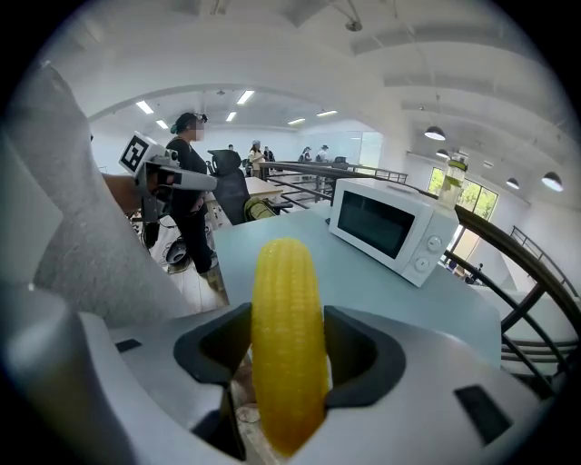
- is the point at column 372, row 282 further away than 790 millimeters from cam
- no
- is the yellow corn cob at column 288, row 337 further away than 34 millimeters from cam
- yes
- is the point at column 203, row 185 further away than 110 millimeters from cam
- yes
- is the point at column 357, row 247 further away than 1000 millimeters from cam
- no
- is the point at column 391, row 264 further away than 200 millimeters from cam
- yes
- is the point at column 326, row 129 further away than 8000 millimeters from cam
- no
